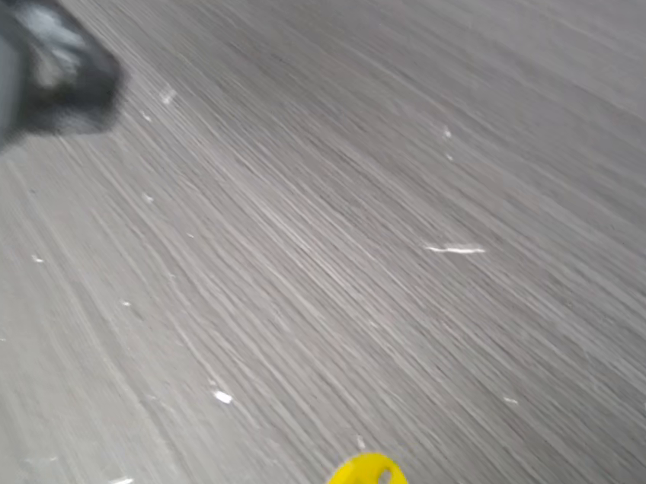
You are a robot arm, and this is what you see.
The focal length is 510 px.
Prompt: Point (59, 407) from point (187, 334), distance?
(a) 0.07 m
(b) 0.14 m
Response: a

Prompt: What distance separates point (59, 407) from the camera?
(a) 0.15 m
(b) 0.10 m
(c) 0.23 m
(d) 0.07 m
Response: c

Prompt: Can you tell how far point (358, 123) is from the camera?
(a) 0.27 m
(b) 0.14 m
Response: a

Prompt: depth of point (584, 232)
(a) 0.35 m
(b) 0.23 m
(c) 0.14 m
Response: b

Prompt: Guess how far point (193, 86) is from the lens.
(a) 0.63 m
(b) 0.30 m
Response: b

Prompt: What's the depth to point (30, 1)?
(a) 0.11 m
(b) 0.46 m
(c) 0.05 m
(d) 0.22 m
Response: a

Prompt: Is distance camera to point (411, 285) smaller than 0.5 m?
(a) Yes
(b) No
Response: a

